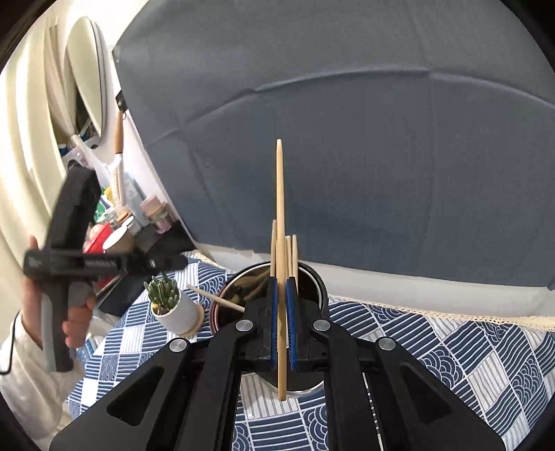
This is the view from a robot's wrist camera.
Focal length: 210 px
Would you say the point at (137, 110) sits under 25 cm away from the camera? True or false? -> False.
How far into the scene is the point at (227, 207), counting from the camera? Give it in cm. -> 42.4 cm.
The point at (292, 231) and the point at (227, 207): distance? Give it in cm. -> 14.4 cm.
